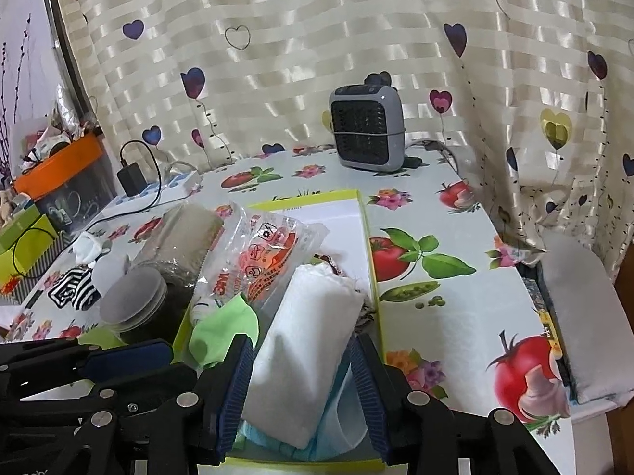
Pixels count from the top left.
the grey mini heater vs the green cloth at x=235, y=318, which is further away
the grey mini heater

How much is the width of the white towel? Answer in centimetres. A rough figure will do.
4 cm

I want to know how far the white towel is from the camera. Answer in centimetres. A rough figure will do.
16 cm

